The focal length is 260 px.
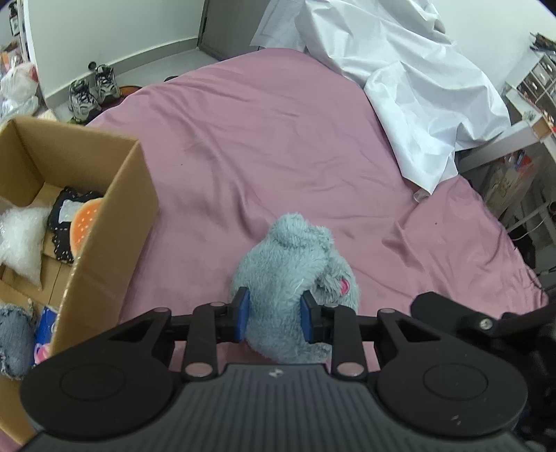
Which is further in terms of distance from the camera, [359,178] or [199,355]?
[359,178]

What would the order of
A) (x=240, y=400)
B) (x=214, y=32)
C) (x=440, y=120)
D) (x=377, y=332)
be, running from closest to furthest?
(x=240, y=400), (x=377, y=332), (x=440, y=120), (x=214, y=32)

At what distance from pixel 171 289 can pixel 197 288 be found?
0.021m

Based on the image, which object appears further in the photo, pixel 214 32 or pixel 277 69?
pixel 214 32

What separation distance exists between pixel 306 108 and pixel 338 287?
28.2 cm

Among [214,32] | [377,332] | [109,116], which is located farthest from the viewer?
[214,32]

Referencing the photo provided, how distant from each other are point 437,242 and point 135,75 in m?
1.333

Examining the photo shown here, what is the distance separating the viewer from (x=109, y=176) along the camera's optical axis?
0.542ft

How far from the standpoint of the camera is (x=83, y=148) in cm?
14.2

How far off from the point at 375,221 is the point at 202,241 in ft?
0.609

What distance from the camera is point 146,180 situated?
0.524ft

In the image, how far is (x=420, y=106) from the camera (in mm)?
447

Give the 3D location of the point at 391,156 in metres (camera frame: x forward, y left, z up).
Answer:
(0.342, -0.171, 0.112)

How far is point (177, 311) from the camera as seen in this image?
0.180 metres

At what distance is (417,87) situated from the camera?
1.416 ft

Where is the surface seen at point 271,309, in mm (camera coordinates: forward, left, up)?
(137, 2, -42)

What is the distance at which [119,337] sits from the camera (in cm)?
7.2

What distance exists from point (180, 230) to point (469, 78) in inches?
24.87

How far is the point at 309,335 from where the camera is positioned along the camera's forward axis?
0.343ft

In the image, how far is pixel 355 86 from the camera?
15.88 inches

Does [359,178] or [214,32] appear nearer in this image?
[359,178]

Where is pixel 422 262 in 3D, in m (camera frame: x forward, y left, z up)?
(0.259, -0.167, -0.034)

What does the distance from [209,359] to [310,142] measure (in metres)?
0.289
